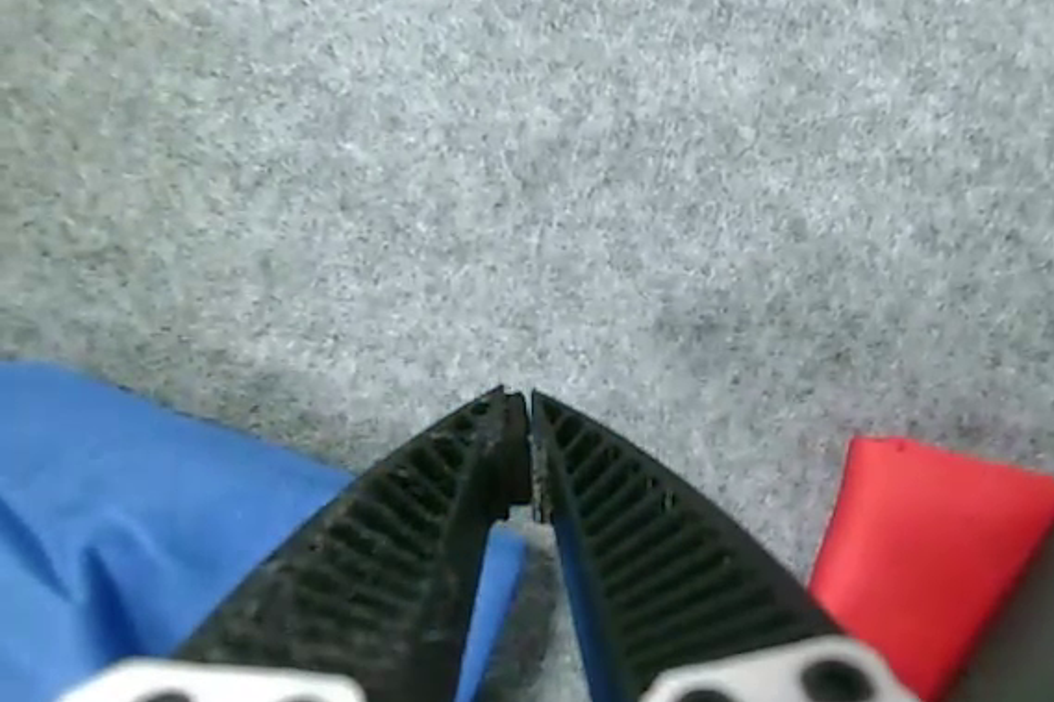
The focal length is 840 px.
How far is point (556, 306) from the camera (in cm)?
16.0
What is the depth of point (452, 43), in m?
0.157
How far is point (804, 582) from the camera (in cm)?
16.4
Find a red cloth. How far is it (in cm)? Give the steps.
Location: (936, 530)
Edges: (842, 491), (1003, 596)
Span in the image = √((1003 - 842)² + (596 - 491)²) = 192 px
True span ≈ 3.3 cm
Depth = focal length · true span / span in the image = 840 · 3.3 / 192 = 14.4 cm
